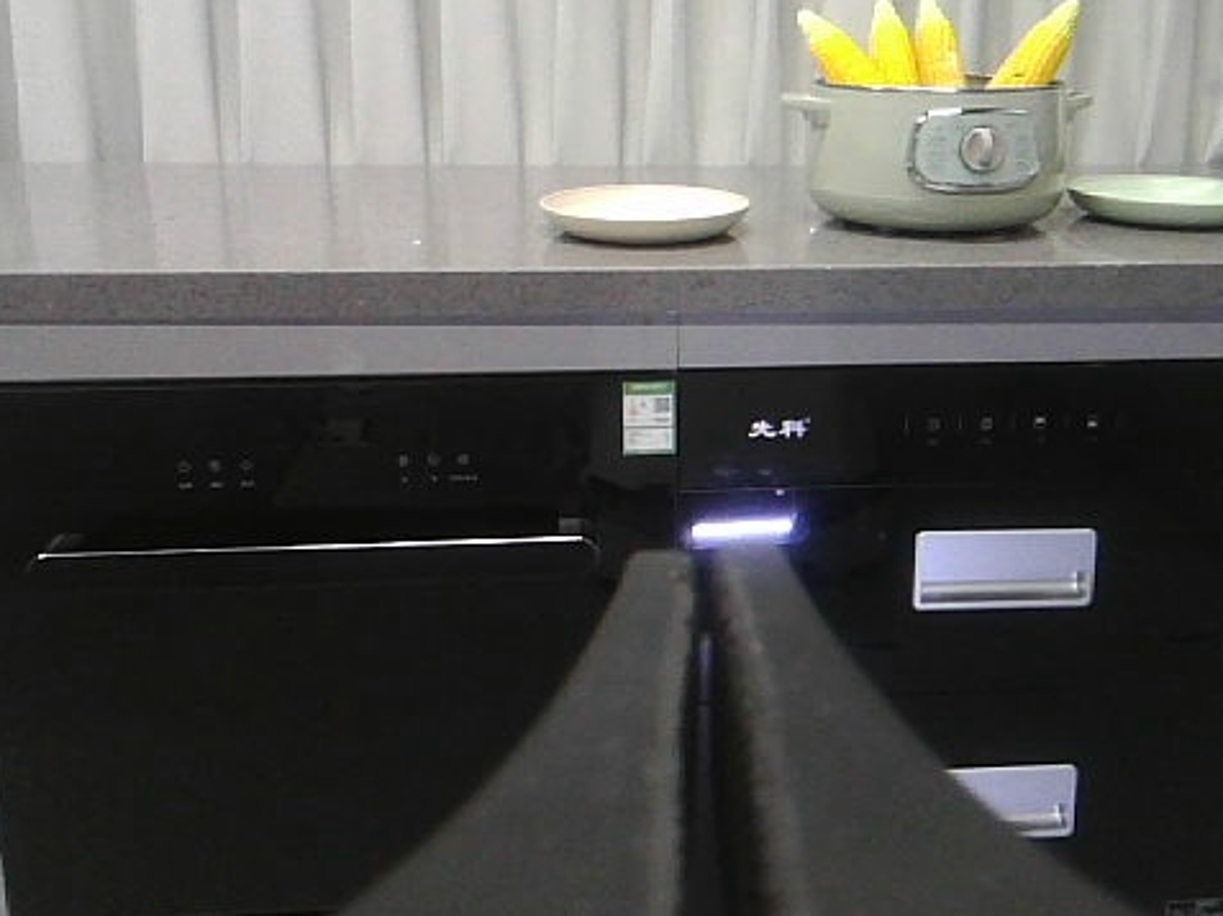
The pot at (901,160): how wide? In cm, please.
12.4
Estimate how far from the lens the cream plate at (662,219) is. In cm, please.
108.1
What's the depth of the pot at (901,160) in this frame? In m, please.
1.122
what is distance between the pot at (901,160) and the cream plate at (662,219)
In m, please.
0.220
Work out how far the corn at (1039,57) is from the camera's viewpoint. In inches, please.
47.1
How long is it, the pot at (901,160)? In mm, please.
233
